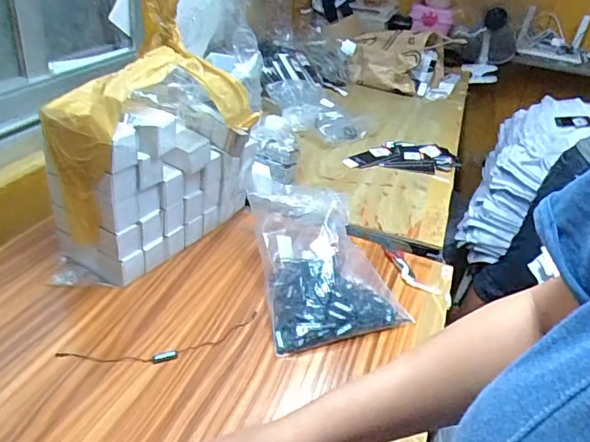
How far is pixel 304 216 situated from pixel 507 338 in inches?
17.19

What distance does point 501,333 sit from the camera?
1.156 ft

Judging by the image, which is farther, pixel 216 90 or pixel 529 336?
pixel 216 90

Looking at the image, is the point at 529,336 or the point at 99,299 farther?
the point at 99,299

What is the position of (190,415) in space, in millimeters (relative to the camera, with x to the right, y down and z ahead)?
(-107, 200, 506)

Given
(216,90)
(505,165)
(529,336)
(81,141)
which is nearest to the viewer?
(529,336)

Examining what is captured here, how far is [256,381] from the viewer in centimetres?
56.1

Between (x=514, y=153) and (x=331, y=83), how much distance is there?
66.4 centimetres

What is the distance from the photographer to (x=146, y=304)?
2.093 ft

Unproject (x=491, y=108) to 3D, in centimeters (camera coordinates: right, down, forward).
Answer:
(83.3, -47.4, 209.0)

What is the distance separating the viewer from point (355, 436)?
0.36m

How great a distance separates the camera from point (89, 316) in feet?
2.00

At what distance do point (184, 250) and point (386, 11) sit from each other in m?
1.50

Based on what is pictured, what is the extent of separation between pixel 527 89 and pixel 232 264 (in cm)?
182.5

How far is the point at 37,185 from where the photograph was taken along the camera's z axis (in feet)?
2.48

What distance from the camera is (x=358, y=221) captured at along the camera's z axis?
0.85 meters

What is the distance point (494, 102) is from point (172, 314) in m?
1.84

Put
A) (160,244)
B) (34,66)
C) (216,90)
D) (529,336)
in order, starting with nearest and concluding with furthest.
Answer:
(529,336) → (216,90) → (160,244) → (34,66)

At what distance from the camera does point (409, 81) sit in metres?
1.54

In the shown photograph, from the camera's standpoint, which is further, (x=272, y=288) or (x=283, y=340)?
(x=272, y=288)

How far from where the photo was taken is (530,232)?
54.42 inches

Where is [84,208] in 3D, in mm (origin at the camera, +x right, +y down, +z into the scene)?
(-264, -16, 620)

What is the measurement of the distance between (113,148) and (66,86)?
386mm
